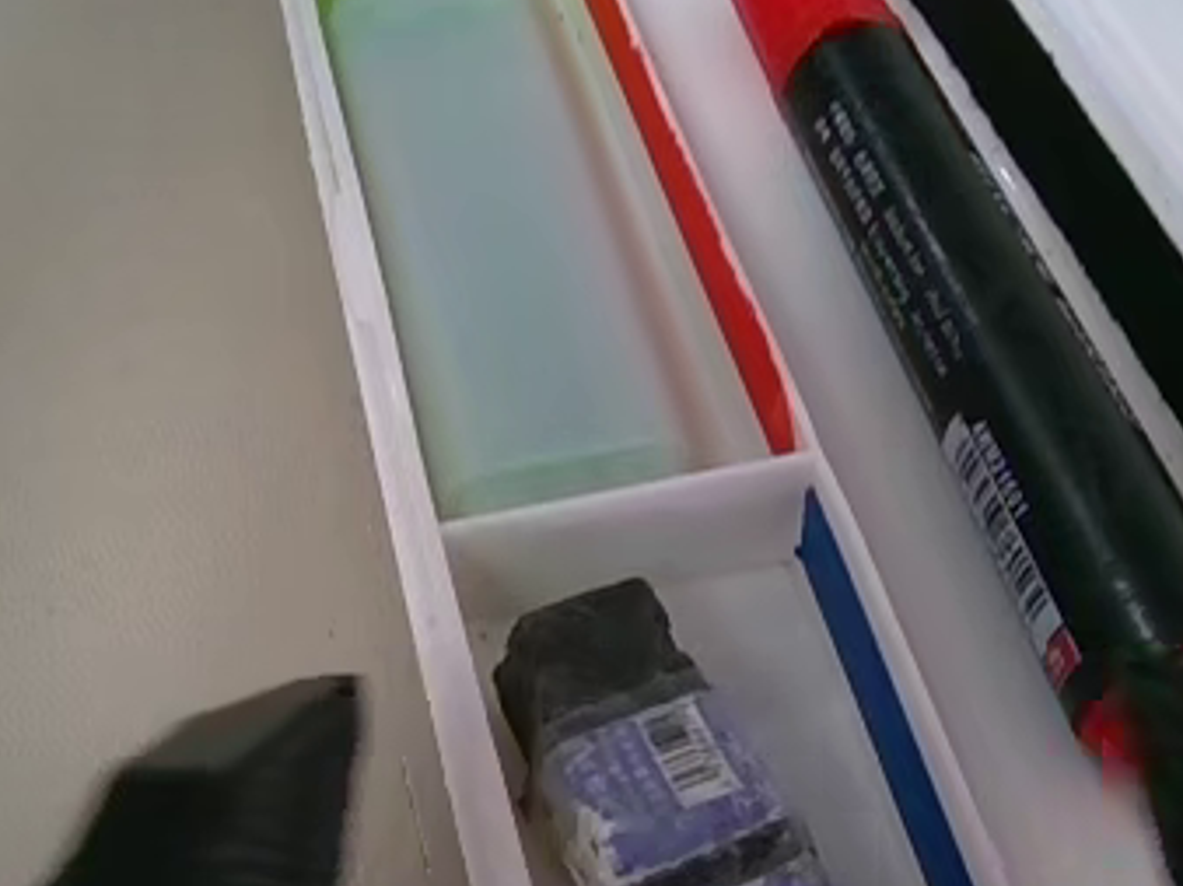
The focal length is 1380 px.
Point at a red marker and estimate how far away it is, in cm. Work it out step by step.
Location: (988, 397)
Edge pixels: (896, 351), (1050, 274)
Apparent size = √((1050 - 896)² + (351 - 274)²) = 172 px
True size ≈ 1.7 cm
Depth = focal length × true size / apparent size = 1380 × 1.7 / 172 = 13.6 cm
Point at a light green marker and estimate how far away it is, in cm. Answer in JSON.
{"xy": [477, 190], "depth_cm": 15.5}
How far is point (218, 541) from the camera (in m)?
0.148
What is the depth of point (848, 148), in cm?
15.6
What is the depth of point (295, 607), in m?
0.144
